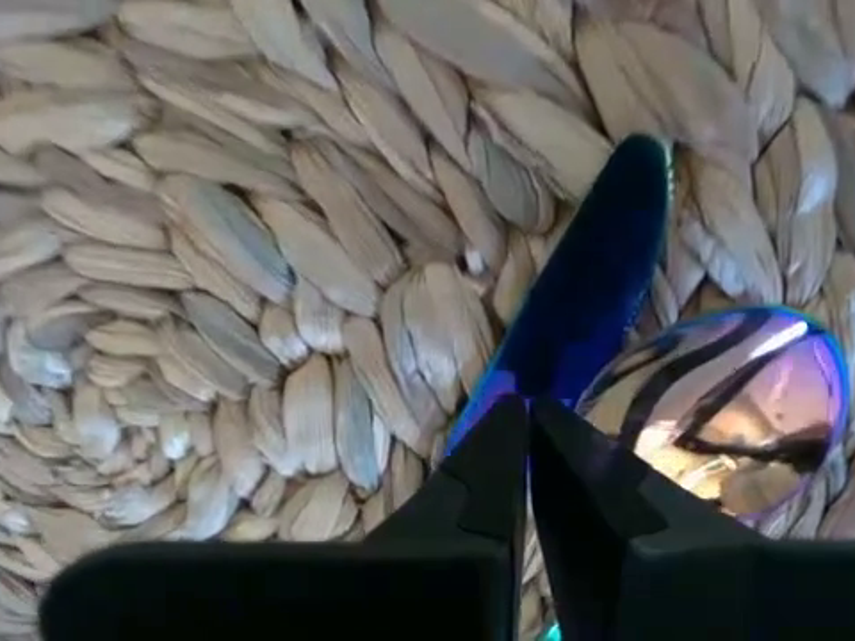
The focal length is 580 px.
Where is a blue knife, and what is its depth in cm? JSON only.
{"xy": [595, 283], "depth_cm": 10.5}
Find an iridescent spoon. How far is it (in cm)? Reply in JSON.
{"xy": [738, 401], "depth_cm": 10.3}
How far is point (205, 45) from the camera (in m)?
0.11
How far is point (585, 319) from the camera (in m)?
0.11
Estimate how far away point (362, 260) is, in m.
0.12
